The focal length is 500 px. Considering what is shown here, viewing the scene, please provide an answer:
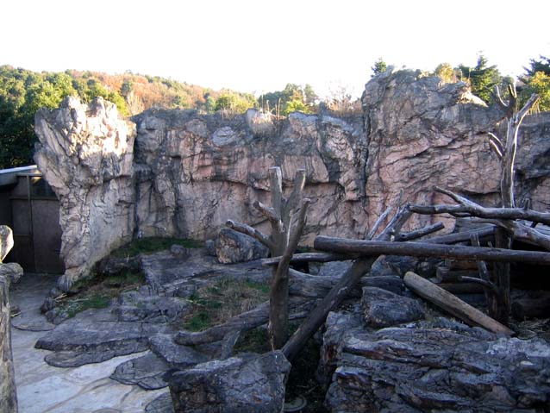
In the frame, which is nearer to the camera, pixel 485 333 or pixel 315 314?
pixel 485 333

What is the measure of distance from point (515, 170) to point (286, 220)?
7.27m

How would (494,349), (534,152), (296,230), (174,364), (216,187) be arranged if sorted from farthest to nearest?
(216,187) → (534,152) → (174,364) → (296,230) → (494,349)

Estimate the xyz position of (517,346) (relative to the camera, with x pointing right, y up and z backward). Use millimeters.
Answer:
(2362, -1360, -4863)

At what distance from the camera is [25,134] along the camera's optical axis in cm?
1680

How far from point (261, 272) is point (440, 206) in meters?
5.87

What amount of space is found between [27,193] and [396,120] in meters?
9.88

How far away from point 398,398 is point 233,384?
1650 mm

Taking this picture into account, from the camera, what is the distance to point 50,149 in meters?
11.2

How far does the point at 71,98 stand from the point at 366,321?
341 inches

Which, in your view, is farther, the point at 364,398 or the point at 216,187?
the point at 216,187

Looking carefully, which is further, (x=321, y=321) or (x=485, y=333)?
(x=321, y=321)

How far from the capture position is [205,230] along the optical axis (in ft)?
45.2

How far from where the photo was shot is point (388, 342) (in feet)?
17.1

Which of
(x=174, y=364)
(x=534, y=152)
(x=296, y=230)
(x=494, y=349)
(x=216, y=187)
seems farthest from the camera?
(x=216, y=187)

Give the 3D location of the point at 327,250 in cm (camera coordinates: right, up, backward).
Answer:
(69, -58, -659)

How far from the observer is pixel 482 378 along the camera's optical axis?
4.62 m

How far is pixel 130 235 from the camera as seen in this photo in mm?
13328

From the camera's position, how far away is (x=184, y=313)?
9227mm

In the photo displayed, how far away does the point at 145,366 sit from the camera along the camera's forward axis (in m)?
7.26

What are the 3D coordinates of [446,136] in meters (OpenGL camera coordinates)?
(4.06, 1.66, -11.87)

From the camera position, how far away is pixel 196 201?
1366 centimetres

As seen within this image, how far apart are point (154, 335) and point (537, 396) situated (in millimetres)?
5547
